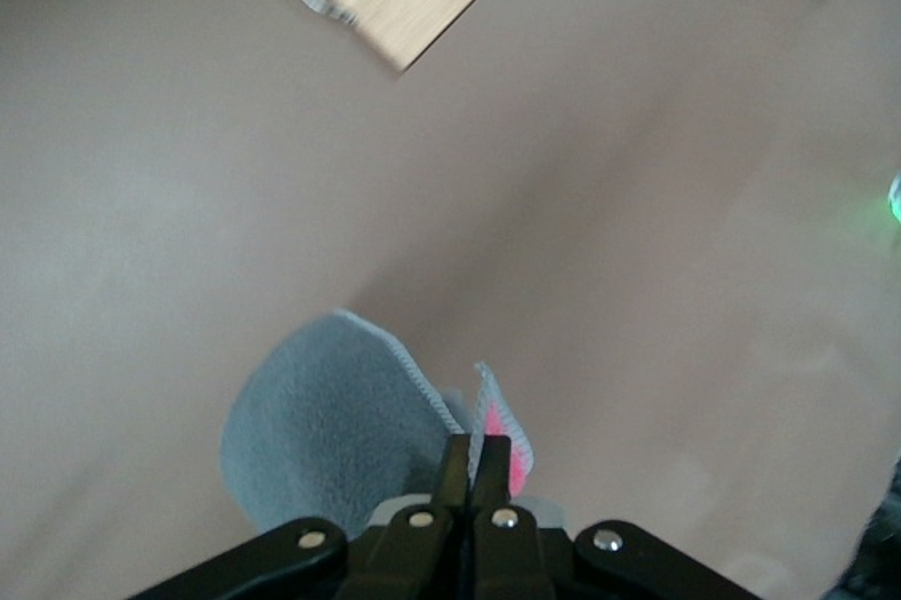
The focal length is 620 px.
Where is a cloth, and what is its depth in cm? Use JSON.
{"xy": [320, 430], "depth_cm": 20.4}
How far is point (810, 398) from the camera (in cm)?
84.7
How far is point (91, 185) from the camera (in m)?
0.50
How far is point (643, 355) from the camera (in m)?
0.73
